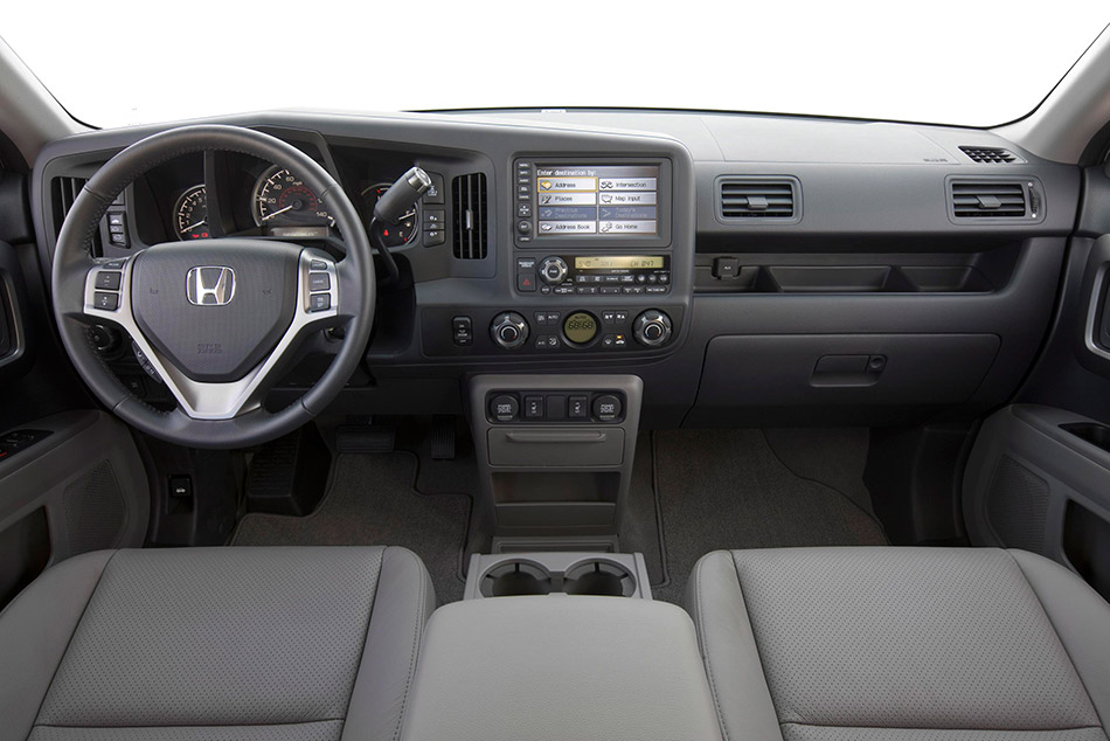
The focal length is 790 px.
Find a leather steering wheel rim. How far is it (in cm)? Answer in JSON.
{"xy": [84, 263], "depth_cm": 89.2}
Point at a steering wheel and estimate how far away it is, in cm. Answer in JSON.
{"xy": [214, 300], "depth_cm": 87.5}
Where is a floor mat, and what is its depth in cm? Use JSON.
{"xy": [376, 518], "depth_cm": 154.5}
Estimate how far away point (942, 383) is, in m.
1.250
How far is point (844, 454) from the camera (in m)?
1.592
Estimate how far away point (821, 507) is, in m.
1.559
